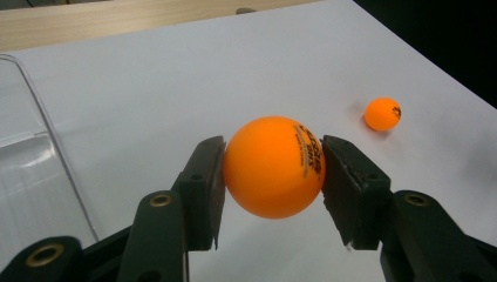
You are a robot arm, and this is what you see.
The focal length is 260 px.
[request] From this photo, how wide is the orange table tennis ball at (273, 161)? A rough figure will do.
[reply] I'd put it at 3 centimetres.
